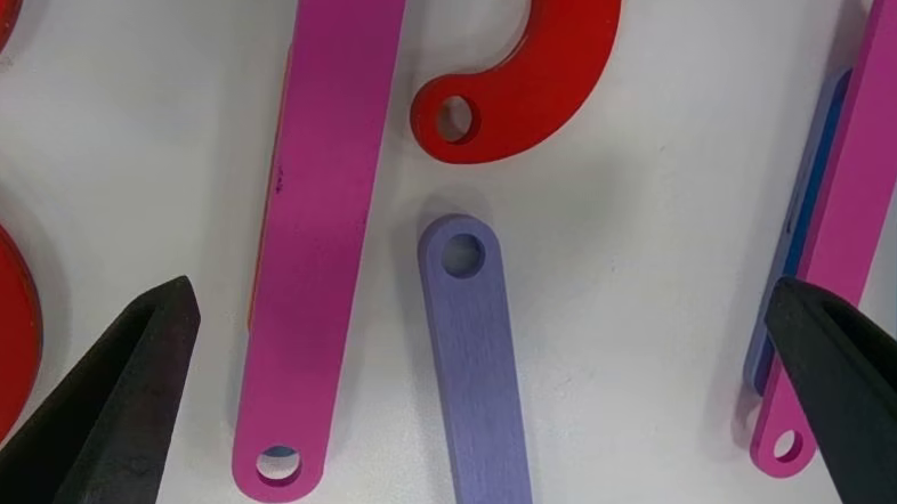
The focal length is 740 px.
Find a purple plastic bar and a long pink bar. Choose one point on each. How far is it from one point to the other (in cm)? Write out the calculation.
Purple plastic bar: at (466, 301), depth ≈ 16.4 cm
Long pink bar: at (344, 113), depth ≈ 14.3 cm
Gap in the image plane ≈ 4.4 cm
Depth gap = 16.4 − 14.3 = 2.1 cm
Total distance = √(gap in the image plane² + depth gap²) = √(4.4² + 2.1²) = 4.9 cm
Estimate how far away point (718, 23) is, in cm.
17.1
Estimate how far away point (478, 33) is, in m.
0.157
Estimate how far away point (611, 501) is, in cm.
19.9
